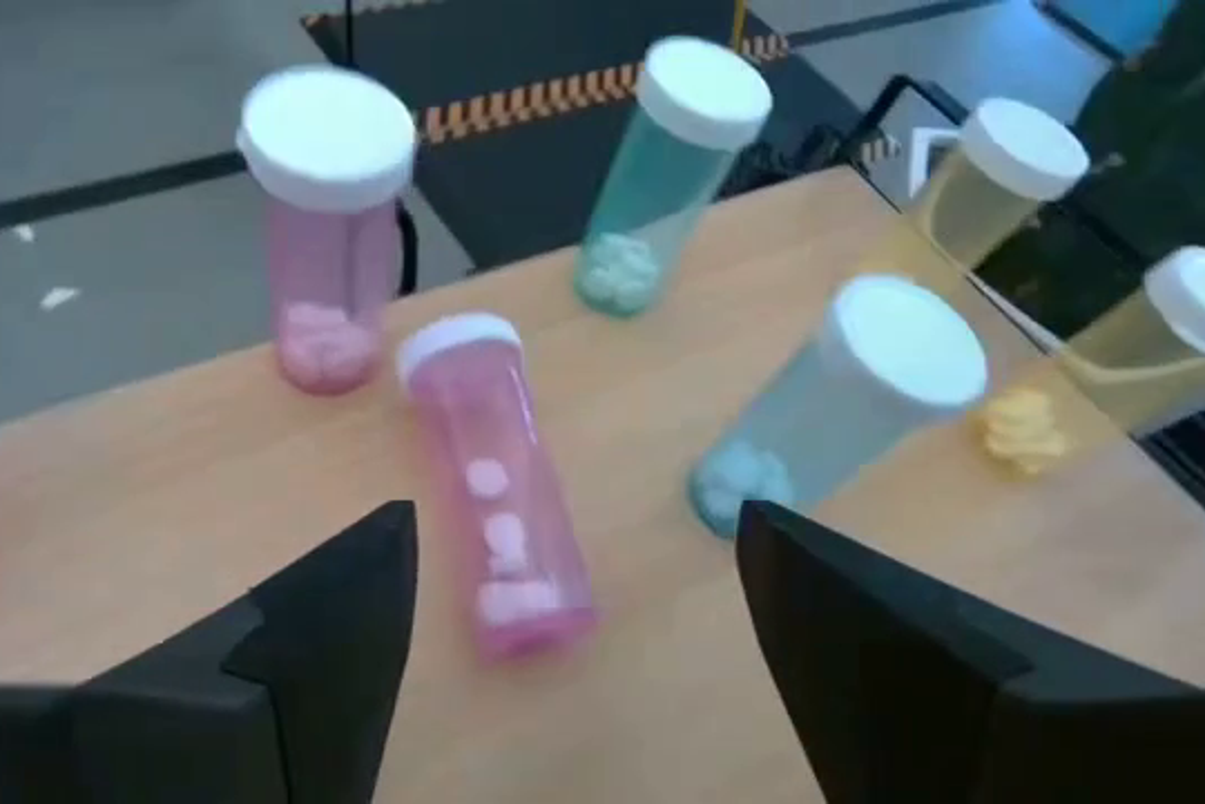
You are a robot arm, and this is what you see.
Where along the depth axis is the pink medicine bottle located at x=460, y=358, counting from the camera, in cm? That's 15.6 cm.
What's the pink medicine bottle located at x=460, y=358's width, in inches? About 0.9 in across.
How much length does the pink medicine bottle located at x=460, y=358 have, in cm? Roughly 6.9 cm.
